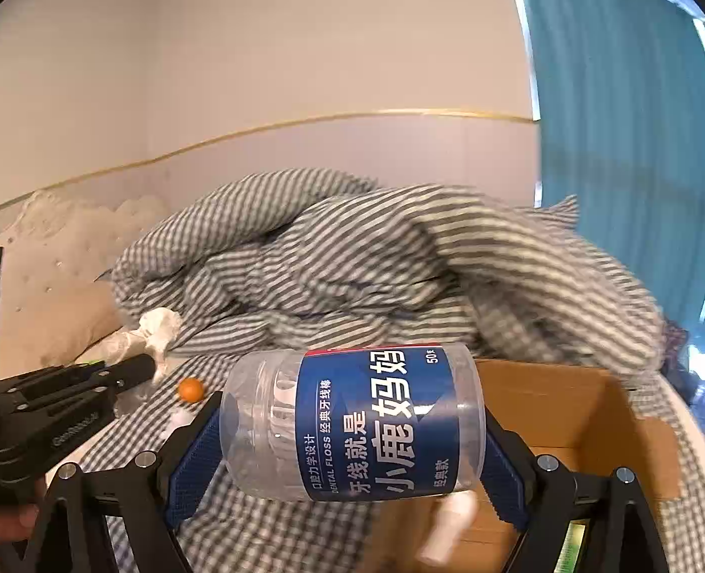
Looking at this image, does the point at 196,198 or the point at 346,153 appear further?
the point at 196,198

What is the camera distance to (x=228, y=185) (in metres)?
0.623

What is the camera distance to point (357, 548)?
26.9 cm

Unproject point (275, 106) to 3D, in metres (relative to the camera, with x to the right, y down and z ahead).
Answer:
(-0.358, -0.868, 1.278)

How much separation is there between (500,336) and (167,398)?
24.91 inches

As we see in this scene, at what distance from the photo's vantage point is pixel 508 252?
369 mm

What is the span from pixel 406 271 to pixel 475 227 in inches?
6.02

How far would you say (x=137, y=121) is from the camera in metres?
1.359

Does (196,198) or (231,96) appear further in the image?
(196,198)

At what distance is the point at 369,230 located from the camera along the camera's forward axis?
0.494 m

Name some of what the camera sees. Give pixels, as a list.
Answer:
- clear floss jar (353, 422)

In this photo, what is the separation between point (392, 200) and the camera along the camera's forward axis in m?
0.476

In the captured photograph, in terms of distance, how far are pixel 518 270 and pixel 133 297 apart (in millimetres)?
712

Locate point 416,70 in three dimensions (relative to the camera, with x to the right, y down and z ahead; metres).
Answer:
(0.274, -0.936, 1.078)

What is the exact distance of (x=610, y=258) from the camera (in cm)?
41.2

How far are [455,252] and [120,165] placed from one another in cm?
181.8

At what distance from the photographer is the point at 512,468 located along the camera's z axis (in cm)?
7.0

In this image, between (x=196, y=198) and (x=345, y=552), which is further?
(x=196, y=198)
